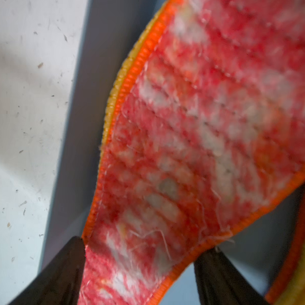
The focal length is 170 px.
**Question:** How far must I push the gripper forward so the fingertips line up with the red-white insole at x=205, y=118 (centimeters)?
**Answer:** 1.1 centimeters forward.

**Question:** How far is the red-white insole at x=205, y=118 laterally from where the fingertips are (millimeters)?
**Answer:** From here, 30 millimeters to the right.

